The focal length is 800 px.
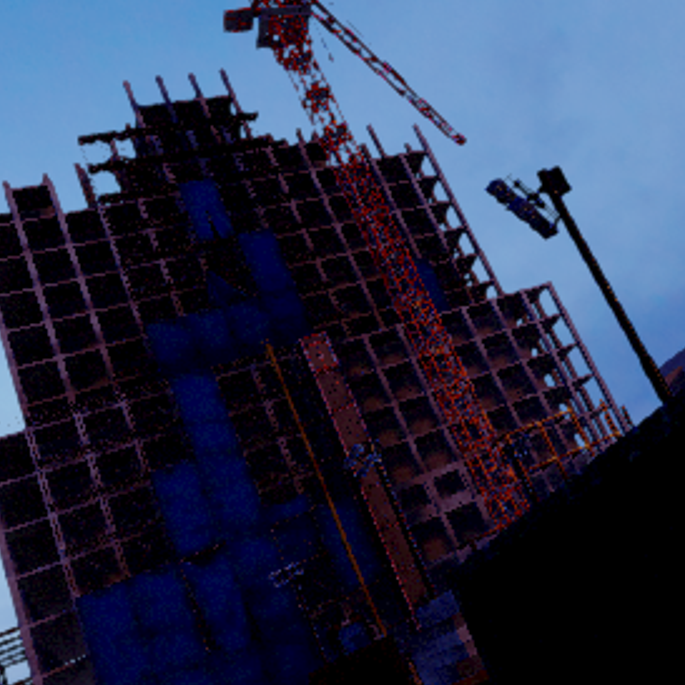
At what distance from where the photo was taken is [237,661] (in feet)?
221

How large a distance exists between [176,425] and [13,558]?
17006 mm

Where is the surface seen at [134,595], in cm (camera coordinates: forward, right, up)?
(6822, -1613, -2055)

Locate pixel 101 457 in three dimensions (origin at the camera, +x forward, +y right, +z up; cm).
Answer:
(7543, -2064, -1035)

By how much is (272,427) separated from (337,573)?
50.0 ft

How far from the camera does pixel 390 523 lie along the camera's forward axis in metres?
73.2

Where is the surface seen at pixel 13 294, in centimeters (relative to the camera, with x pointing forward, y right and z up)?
(8455, -3138, 460)

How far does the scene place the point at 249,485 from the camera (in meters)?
73.7

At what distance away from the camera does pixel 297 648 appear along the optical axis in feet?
224

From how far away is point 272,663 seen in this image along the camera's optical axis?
67515 mm

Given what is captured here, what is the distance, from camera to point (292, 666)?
222 ft

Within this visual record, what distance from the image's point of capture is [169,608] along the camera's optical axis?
68.2 metres

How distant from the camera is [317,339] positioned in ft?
263

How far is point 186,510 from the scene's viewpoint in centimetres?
7188
